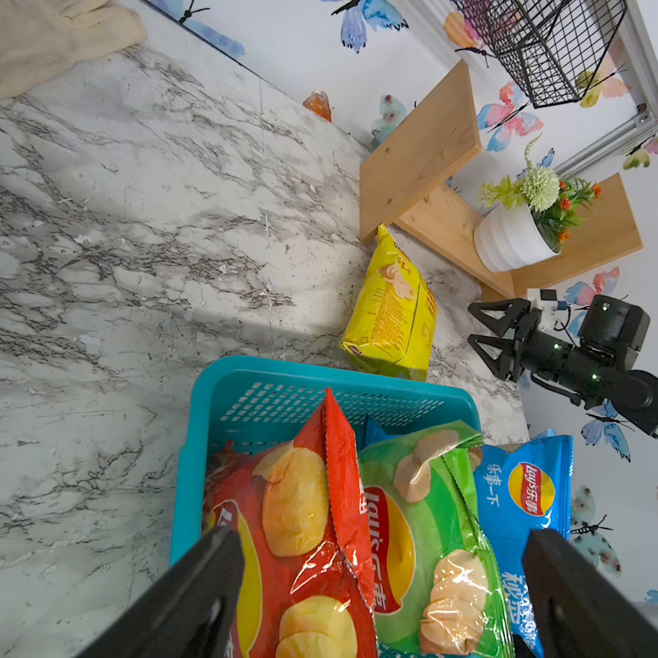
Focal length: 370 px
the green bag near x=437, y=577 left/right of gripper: Right.
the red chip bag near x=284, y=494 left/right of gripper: Left.
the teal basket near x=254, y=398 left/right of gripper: Left.
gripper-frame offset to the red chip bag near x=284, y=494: Left 4.9cm, down 6.2cm, forward 6.9cm.
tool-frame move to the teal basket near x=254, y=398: Left 11.1cm, down 10.3cm, forward 20.1cm.
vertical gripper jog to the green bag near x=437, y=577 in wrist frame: Down 15.1cm.
